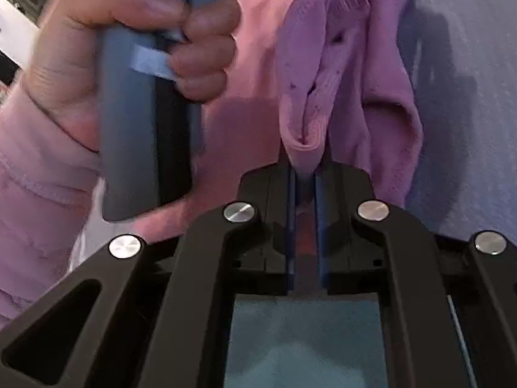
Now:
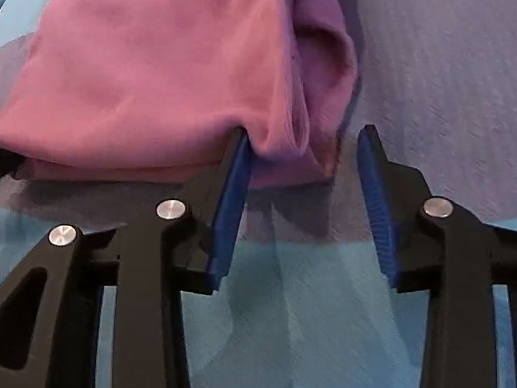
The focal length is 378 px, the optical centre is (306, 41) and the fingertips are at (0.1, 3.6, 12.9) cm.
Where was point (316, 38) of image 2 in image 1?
[385, 108]
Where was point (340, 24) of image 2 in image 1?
[403, 90]
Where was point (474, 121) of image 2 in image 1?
out of view
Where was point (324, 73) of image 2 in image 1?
[393, 143]
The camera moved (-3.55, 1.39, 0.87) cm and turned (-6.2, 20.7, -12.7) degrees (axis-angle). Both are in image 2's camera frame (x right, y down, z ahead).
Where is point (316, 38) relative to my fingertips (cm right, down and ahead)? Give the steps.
Same point in image 1: (385, 108)
Lens distortion: small
Without the rotation = (385, 108) rotated by (6.2, -20.7, 12.7) degrees = (236, 66)
Parallax in x = 236 − 316 = -80 px
Pixels from centre = 236 − 306 = -70 px
Depth = (focal length × move right − pixels from centre × move ahead) / parallax = (378 × (-3.55) − (-70) × 0.87) / (-80) = (-1341.9 − (-60.9)) / (-80) = -1281 / (-80) = 16.0 cm
Right of the camera = (x − centre x) × depth / focal length = (316 − 306) × 16.0 / 378 = 0.4 cm
Down from the camera = (y − centre y) × depth / focal length = (38 − 41) × 16.0 / 378 = -0.1 cm
From the fingertips = (right, down, depth) − fingertips = (0.4, -0.1, 16.0) − (0.1, 3.6, 12.9) = (0.3, -3.7, 3.1) cm
Between the fingers? no
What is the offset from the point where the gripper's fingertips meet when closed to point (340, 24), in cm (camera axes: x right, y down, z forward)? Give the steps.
Same point in image 1: (403, 90)
Lens distortion: small
Without the rotation = (403, 90) rotated by (6.2, -20.7, 12.7) degrees = (257, 53)
Parallax in x = 257 − 340 = -83 px
Pixels from centre = 257 − 306 = -49 px
Depth = (focal length × move right − pixels from centre × move ahead) / parallax = (378 × (-3.55) − (-49) × 0.87) / (-83) = (-1341.9 − (-42.63)) / (-83) = -1299.27 / (-83) = 15.7 cm
Right of the camera = (x − centre x) × depth / focal length = (340 − 306) × 15.7 / 378 = 1.4 cm
Down from the camera = (y − centre y) × depth / focal length = (24 − 41) × 15.7 / 378 = -0.7 cm
From the fingertips = (right, down, depth) − fingertips = (1.4, -0.7, 15.7) − (0.1, 3.6, 12.9) = (1.3, -4.3, 2.8) cm
Between the fingers? no
